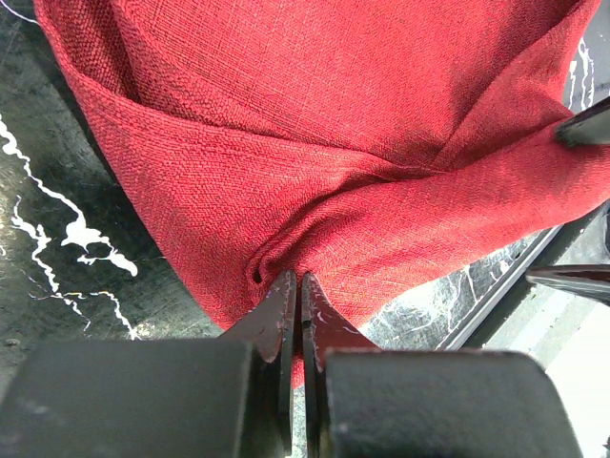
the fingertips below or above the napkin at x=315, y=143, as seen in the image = below
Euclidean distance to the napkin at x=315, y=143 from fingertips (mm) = 55
